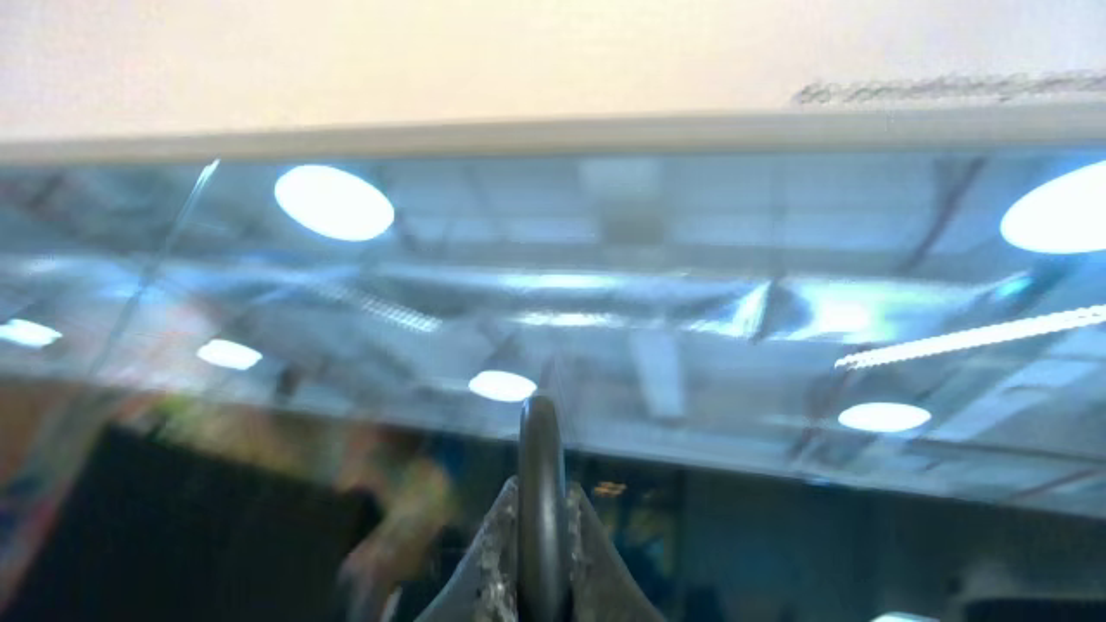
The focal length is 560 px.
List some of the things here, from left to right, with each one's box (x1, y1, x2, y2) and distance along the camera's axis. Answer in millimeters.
round white ceiling light: [197, 339, 263, 370]; 801 mm
round white ceiling light: [273, 164, 394, 242]; 444 mm
round white ceiling light: [1001, 162, 1106, 254]; 329 mm

